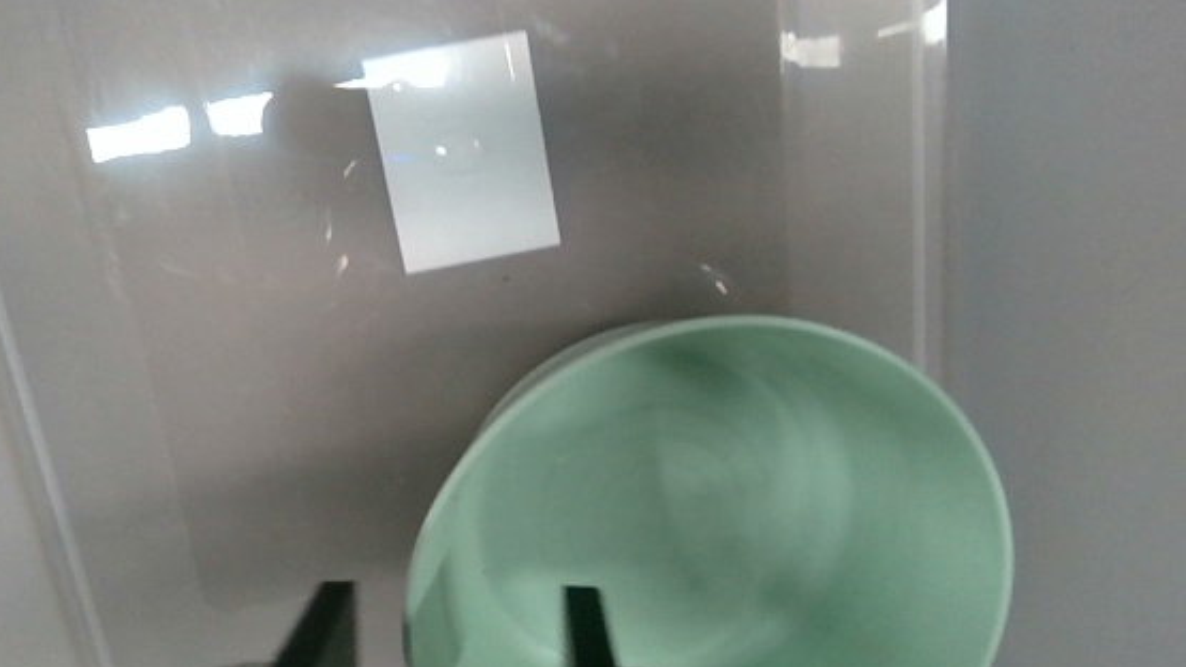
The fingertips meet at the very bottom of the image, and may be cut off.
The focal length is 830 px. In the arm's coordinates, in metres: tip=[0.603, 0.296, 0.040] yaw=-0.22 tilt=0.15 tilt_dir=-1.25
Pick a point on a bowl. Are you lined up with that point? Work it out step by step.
Bowl: at (740, 552)
Going straight down, the gripper lands at: (455, 619)
Error right in the picture: about 0.072 m
Error up in the picture: about 0.000 m
Picture right, in the arm's axes = (cos(yaw), sin(yaw)) = (cos(-0.22), sin(-0.22)) = (0.976, -0.218)
Picture up, in the arm's axes = (-sin(yaw), cos(yaw)) = (0.218, 0.976)
Move = error right * picture right + error up * picture up = 0.072 * (0.976, -0.218) + 0.000 * (0.218, 0.976) = (0.070, -0.016) m
Goal = tip + move = (0.603, 0.296) + (0.070, -0.016) = (0.673, 0.280) m
Distance to move = sqrt(0.070^2 + (-0.016)^2) = 0.072 m
Lined up (within 0.02 m)? 0.072 >= 0.02, so no
